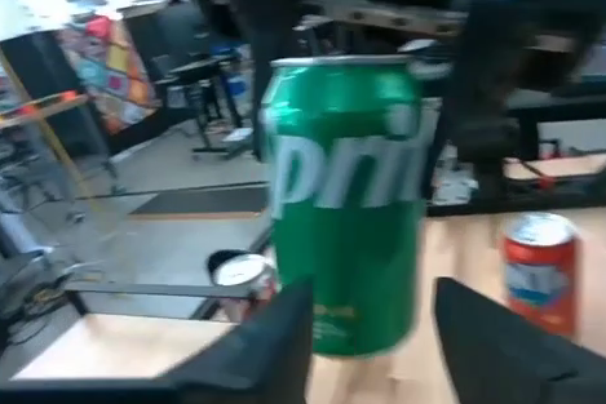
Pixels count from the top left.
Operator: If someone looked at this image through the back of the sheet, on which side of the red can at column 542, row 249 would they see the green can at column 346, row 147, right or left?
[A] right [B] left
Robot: [A]
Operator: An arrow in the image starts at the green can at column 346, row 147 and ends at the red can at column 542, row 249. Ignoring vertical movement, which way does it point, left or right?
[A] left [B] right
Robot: [B]
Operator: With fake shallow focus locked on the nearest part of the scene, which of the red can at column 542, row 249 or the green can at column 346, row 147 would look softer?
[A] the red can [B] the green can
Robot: [A]
